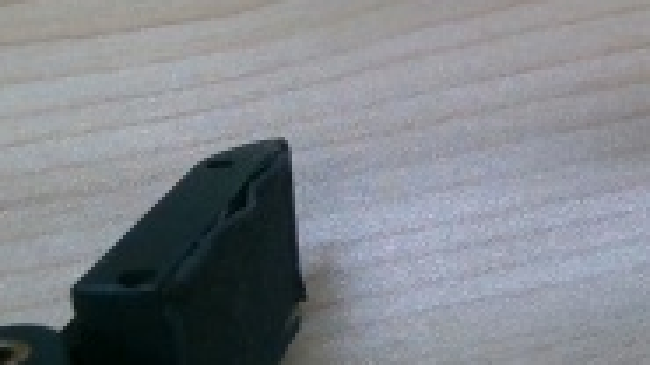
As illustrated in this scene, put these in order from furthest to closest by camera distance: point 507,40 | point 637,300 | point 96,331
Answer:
1. point 507,40
2. point 637,300
3. point 96,331

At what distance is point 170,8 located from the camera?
136 millimetres

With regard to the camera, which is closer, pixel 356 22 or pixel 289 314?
pixel 289 314

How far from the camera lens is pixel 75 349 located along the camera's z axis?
6.9cm

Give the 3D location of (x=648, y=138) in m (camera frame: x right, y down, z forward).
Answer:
(0.050, -0.007, 0.110)

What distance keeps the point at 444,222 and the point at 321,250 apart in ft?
0.059

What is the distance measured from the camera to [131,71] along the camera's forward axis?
130 millimetres

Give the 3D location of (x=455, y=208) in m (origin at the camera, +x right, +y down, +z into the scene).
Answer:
(0.019, 0.004, 0.111)

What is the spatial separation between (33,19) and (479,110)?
0.077m

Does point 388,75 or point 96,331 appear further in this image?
point 388,75

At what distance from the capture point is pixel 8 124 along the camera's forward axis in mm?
130

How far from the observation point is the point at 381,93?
4.78 inches

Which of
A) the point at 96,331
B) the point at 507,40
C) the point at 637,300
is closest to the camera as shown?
the point at 96,331

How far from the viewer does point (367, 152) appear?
11.7 cm

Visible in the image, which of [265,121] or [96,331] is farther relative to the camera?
[265,121]

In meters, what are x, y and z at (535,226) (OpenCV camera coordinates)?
(0.031, 0.006, 0.107)

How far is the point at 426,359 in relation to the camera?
0.102 m

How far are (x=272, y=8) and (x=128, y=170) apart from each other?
0.117 ft

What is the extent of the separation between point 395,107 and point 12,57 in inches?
2.52

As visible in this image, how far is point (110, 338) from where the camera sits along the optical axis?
0.221 feet

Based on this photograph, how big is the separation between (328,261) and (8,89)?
0.061 m

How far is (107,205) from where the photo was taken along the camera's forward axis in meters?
0.120
